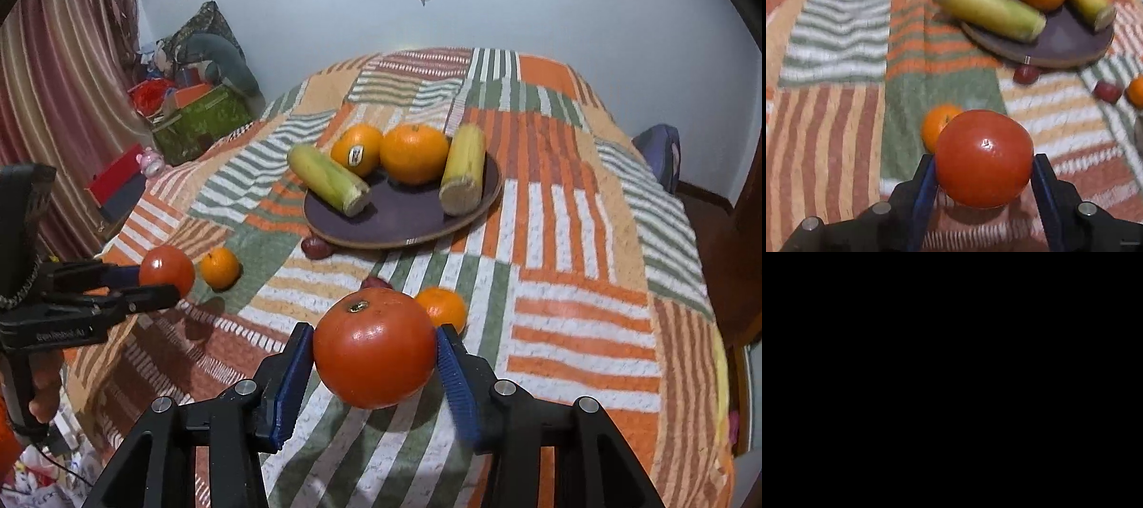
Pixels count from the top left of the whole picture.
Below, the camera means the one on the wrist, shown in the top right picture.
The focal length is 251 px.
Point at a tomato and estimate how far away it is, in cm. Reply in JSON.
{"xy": [984, 158], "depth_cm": 10.0}
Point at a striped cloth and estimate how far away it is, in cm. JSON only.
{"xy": [822, 87], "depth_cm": 20.2}
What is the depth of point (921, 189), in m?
0.09
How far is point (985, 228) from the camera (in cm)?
14.9
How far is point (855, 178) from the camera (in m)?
0.15
